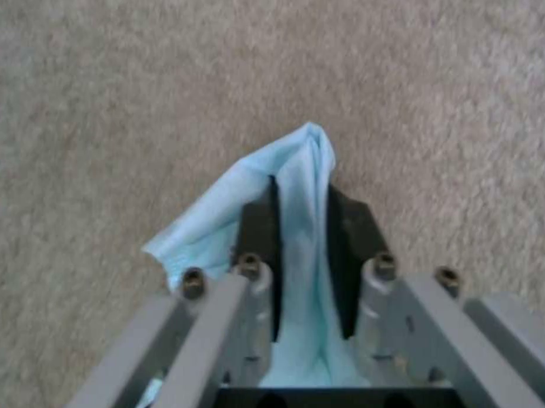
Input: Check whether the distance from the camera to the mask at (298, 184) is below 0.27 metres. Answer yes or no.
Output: Yes
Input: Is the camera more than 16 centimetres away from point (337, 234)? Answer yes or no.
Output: No
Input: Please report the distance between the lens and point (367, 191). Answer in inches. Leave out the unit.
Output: 5.8
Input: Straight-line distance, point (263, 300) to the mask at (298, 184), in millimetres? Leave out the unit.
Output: 55
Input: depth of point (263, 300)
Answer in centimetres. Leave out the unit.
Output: 8.3
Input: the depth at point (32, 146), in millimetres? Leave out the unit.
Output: 166
